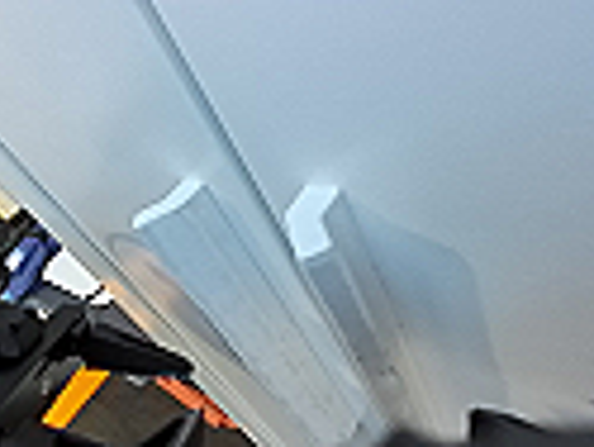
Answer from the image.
> distance from camera to the point at (306,73)? Roughly is fine.
4 inches
> Distance of the point at (415,263) from the lens? Roughly is fine.
5 inches
> Range to the point at (306,206)? Roughly is fine.
5 inches
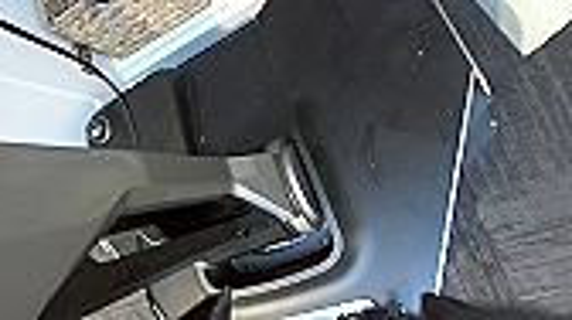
> distance from camera to the point at (328,202)? Roughly is fine.
14 inches
> Distance of the point at (488,52) from the lens? Roughly is fine.
24 inches
> Range to the point at (253,103)? Roughly is fine.
20 inches
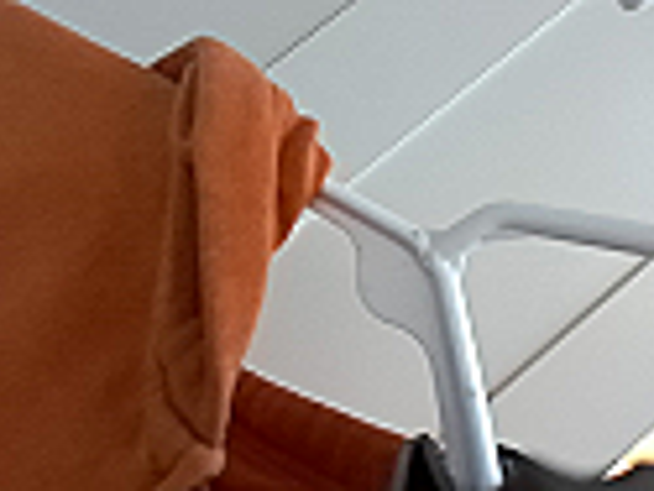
> distance from camera to the point at (572,80)? Roughly is fine.
15 inches
> Distance of the point at (483,23) from the lens? Roughly is fine.
15 inches
> Range to the point at (410,39)? Roughly is fine.
15 inches
